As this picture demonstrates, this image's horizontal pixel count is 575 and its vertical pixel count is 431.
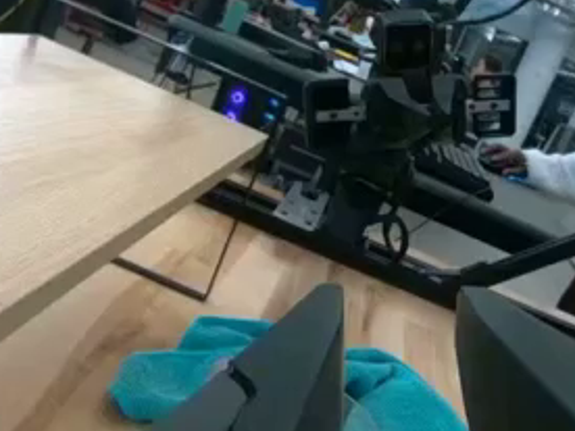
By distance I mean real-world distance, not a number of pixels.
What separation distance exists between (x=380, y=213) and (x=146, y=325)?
0.392 metres

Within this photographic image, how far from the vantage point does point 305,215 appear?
0.897 meters

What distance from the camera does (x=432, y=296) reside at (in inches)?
33.82

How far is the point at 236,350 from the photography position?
559 millimetres

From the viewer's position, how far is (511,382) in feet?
0.259

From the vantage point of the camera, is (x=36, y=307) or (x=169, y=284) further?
(x=169, y=284)

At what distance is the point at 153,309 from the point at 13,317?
0.394 metres

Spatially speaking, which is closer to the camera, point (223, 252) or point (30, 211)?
point (30, 211)

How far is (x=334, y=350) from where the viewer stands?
0.084m

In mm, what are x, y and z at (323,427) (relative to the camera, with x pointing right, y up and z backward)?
(4, -24, -78)

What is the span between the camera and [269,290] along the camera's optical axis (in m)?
0.725

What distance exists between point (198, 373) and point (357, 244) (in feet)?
1.315

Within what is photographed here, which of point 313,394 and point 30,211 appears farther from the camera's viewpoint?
point 30,211

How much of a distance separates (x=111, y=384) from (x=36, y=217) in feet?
0.832

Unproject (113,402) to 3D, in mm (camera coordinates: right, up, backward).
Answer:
(-115, -125, -464)

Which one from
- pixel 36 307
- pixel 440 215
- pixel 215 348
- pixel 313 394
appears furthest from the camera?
pixel 440 215

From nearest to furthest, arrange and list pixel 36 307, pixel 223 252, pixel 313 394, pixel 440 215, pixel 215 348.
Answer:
pixel 313 394
pixel 36 307
pixel 215 348
pixel 223 252
pixel 440 215

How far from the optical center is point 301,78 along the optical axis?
1.161m

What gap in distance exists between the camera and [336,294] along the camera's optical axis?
10.2 cm

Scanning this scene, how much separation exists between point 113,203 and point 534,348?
0.815 ft

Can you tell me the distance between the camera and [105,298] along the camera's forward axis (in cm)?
58.3

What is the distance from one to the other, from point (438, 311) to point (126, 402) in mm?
489

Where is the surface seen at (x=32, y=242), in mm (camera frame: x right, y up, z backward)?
(-87, -9, -240)
